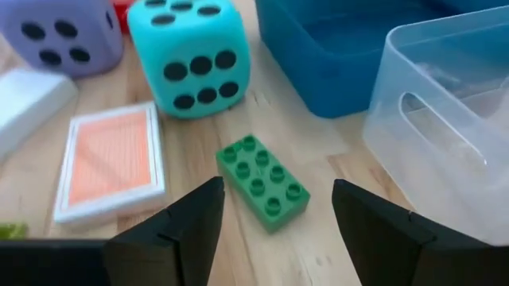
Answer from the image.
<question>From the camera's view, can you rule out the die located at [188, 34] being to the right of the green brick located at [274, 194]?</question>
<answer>yes</answer>
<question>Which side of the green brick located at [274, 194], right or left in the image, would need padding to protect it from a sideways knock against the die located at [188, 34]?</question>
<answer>left</answer>
